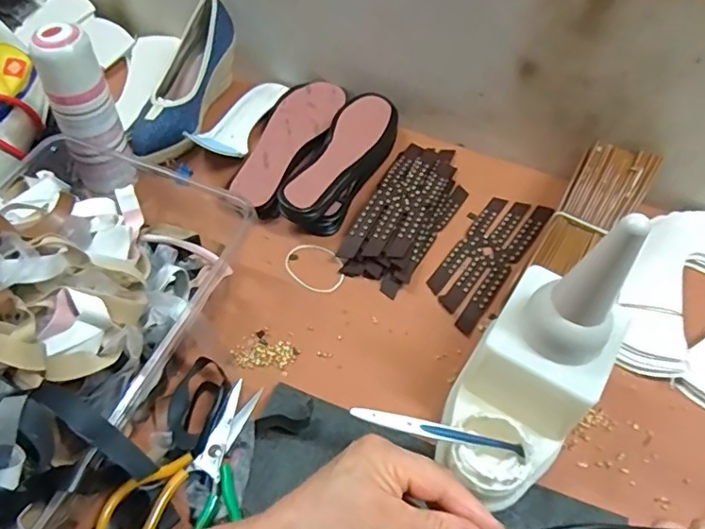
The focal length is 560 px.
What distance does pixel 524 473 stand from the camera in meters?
0.487

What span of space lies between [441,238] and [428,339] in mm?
136

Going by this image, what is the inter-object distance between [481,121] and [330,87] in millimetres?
210

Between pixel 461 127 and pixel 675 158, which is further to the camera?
pixel 461 127

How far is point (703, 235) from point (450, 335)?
32.9cm

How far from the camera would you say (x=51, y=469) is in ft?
1.384

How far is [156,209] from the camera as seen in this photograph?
2.163 ft

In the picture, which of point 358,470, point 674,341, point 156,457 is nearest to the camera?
point 358,470

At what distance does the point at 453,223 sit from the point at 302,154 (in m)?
0.207

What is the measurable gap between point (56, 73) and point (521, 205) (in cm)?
54.9

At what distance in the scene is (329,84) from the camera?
2.610ft

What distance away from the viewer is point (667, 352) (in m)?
0.594

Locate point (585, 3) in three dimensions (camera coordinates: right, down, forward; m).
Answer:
(0.237, -0.266, 0.604)

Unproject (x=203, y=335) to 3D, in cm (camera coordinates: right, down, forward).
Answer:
(-15.8, 7.5, 58.4)

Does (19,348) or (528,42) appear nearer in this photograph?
(19,348)

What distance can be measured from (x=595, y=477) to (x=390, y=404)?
0.198m

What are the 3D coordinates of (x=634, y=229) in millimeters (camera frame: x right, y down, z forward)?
(186, -23, 390)

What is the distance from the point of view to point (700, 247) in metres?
0.676

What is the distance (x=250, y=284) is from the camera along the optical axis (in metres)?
0.629

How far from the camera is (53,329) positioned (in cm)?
41.7

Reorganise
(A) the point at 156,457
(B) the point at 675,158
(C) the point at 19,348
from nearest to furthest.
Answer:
(C) the point at 19,348, (A) the point at 156,457, (B) the point at 675,158

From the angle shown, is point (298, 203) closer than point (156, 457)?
No

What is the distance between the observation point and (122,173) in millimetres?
667
